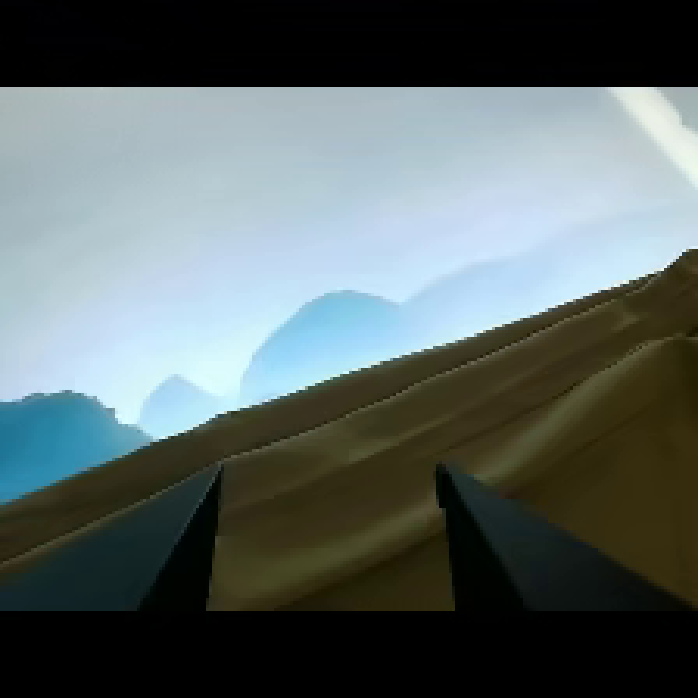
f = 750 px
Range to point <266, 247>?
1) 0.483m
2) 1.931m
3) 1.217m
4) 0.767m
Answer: 1
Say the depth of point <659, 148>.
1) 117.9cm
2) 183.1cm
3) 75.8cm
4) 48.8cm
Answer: 4
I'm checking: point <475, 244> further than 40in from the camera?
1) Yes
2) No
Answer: 2
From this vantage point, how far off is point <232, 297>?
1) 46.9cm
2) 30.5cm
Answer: 1
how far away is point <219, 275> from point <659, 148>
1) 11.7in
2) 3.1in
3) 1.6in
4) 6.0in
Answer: 1
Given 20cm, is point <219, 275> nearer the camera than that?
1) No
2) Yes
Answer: 1
